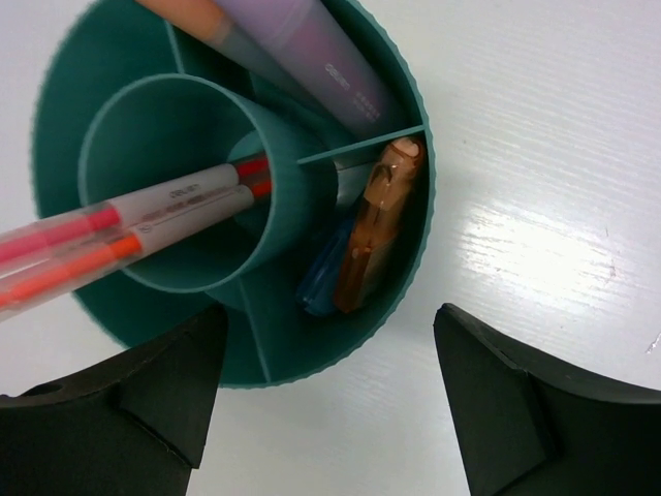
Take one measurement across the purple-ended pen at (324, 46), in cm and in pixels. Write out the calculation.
Actual size ≈ 2.1 cm
Endpoints: (294, 77), (341, 29)
Size in pixels = sqrt((341 - 294)^2 + (77 - 29)^2) = 67 px
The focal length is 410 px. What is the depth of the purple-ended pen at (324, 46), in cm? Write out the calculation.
Depth = focal length * actual size / size in pixels = 410 * 2.1 / 67 = 12.9 cm
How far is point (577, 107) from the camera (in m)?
0.200
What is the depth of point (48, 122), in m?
0.150
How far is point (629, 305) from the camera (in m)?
0.211
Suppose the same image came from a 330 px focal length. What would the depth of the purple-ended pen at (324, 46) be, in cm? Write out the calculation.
Depth = focal length * actual size / size in pixels = 330 * 2.1 / 67 = 10.3 cm
